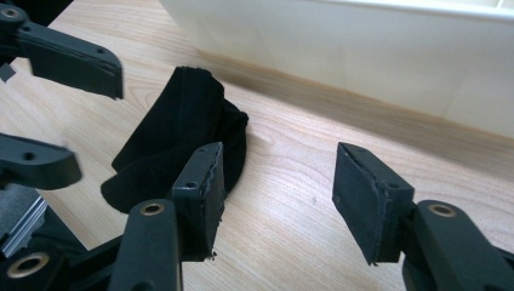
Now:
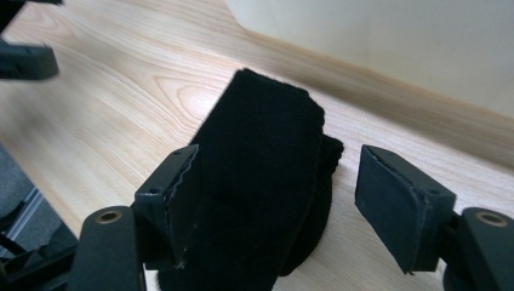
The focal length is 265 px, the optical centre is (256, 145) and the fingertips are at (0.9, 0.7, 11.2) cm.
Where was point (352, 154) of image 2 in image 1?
[266, 130]
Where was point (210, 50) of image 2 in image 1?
[172, 66]
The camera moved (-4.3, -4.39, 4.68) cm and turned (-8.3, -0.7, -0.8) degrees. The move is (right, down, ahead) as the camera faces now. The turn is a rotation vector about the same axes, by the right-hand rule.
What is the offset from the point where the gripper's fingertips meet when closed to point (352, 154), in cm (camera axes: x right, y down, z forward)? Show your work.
In image 1: (266, 130)
Lens distortion: small
Corrected for the turn = (266, 130) rotated by (8.3, 0.7, 0.8) degrees = (270, 91)
Disparity in x = 270 − 352 = -82 px
Pixels from centre = 270 − 256 = 14 px
Depth = (focal length × move right − pixels from centre × move ahead) / disparity = (265 × (-4.3) − 14 × 4.68) / (-82) = (-1139.5 − 65.52) / (-82) = -1205.02 / (-82) = 14.7 cm
Right of the camera = (x − centre x) × depth / focal length = (352 − 256) × 14.7 / 265 = 5.3 cm
Down from the camera = (y − centre y) × depth / focal length = (154 − 145) × 14.7 / 265 = 0.5 cm
Offset = (right, down, depth) − fingertips = (5.3, 0.5, 14.7) − (0.9, 0.7, 11.2) = (4.4, -0.2, 3.5) cm
Is that point where the fingertips would close? no
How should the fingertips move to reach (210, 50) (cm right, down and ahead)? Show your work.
In image 1: (172, 66)
Lens distortion: small
Corrected for the turn = (172, 66) rotated by (8.3, 0.7, 0.8) degrees = (172, 21)
Disparity in x = 172 − 210 = -38 px
Pixels from centre = 172 − 256 = -84 px
Depth = (focal length × move right − pixels from centre × move ahead) / disparity = (265 × (-4.3) − (-84) × 4.68) / (-38) = (-1139.5 − (-393.12)) / (-38) = -746.38 / (-38) = 19.6 cm
Right of the camera = (x − centre x) × depth / focal length = (210 − 256) × 19.6 / 265 = -3.4 cm
Down from the camera = (y − centre y) × depth / focal length = (50 − 145) × 19.6 / 265 = -7.0 cm
Offset = (right, down, depth) − fingertips = (-3.4, -7.0, 19.6) − (0.9, 0.7, 11.2) = (-4.3, -7.7, 8.4) cm
Is that point where the fingertips would close? no
